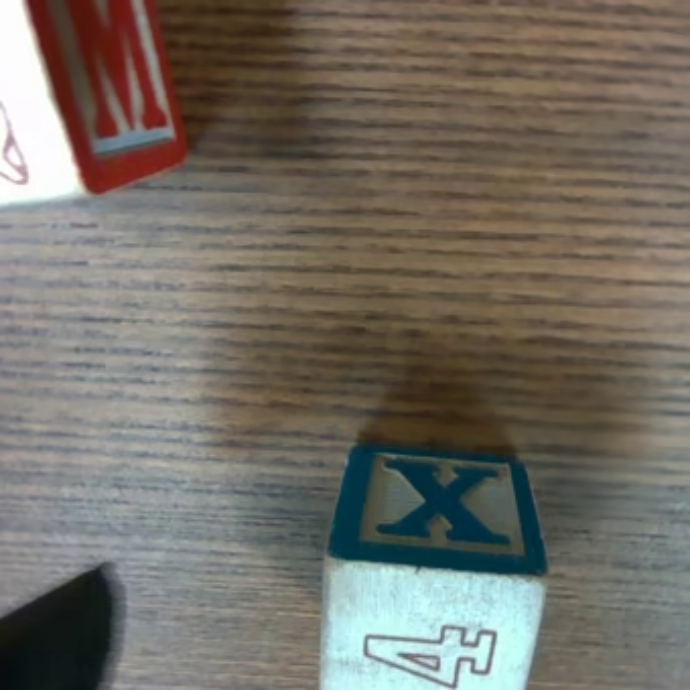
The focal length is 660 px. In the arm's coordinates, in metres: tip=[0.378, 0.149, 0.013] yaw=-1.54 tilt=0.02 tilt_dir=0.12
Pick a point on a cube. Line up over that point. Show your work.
Cube: at (437, 557)
Going straight down, the gripper lands at: (422, 605)
Offset right in the picture ≈ 0.002 m
Offset up in the picture ≈ 0.012 m
Picture right, in the arm's axes = (cos(yaw), sin(yaw)) = (cos(-1.54), sin(-1.54)) = (0.031, -1.000)
Picture up, in the arm's axes = (-sin(yaw), cos(yaw)) = (1.000, 0.031)
Move = offset right × picture right + offset up × picture up = 0.002 × (0.031, -1.000) + 0.012 × (1.000, 0.031) = (0.012, -0.002) m
Target = tip + move = (0.378, 0.149) + (0.012, -0.002) = (0.390, 0.147) m
Distance to move = √(0.012² + (-0.002)²) = 0.012 m
Lined up already (within 0.02 m)? 0.012 < 0.02, so yes
